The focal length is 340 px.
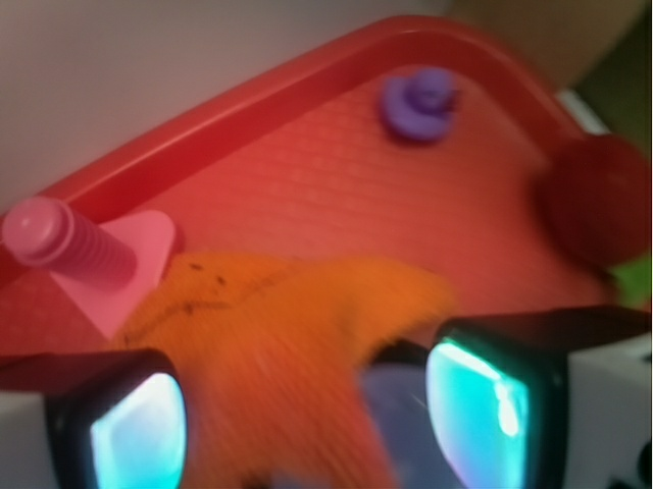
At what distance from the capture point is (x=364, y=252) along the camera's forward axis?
5.55 inches

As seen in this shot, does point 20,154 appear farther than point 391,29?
No

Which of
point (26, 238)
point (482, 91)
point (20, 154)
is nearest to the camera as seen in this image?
point (26, 238)

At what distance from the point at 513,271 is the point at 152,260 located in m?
0.15

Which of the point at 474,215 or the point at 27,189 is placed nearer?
the point at 27,189

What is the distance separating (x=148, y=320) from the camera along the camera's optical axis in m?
0.11

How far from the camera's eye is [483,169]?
0.517 ft

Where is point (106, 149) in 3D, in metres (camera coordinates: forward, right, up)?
(0.125, -0.078, 0.038)

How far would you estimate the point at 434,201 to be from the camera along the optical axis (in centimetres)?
15.0

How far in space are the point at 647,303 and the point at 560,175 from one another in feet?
0.21

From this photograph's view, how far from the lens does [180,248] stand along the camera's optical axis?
13.3 cm

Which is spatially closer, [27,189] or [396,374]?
[396,374]

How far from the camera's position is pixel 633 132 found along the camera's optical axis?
0.17 meters

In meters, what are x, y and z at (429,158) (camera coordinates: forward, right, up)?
(0.156, 0.056, 0.043)

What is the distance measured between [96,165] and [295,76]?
0.09m

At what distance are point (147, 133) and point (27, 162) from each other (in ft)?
0.14

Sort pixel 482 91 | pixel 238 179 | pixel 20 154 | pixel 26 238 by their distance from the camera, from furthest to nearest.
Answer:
1. pixel 482 91
2. pixel 238 179
3. pixel 20 154
4. pixel 26 238

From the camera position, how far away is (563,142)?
15.6cm

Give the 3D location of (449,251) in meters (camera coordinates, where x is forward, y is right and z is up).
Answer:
(0.145, 0.060, -0.001)

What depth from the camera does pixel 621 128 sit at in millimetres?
175

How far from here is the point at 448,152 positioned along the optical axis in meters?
0.16

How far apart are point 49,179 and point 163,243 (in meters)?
0.05
